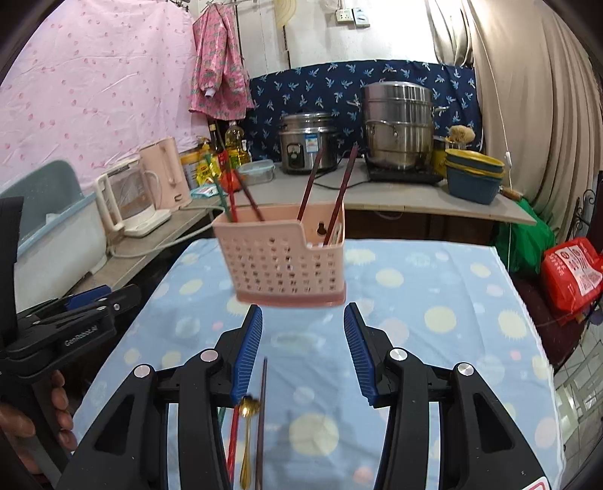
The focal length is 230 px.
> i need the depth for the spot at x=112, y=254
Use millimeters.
469 mm
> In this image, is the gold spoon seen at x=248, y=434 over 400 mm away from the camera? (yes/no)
no
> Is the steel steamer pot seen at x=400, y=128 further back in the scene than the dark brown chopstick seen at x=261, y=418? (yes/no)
yes
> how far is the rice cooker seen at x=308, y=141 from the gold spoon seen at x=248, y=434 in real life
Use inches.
36.1 in
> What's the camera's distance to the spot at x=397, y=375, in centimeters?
6.8 cm
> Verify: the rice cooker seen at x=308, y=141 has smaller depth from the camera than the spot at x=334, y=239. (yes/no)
no
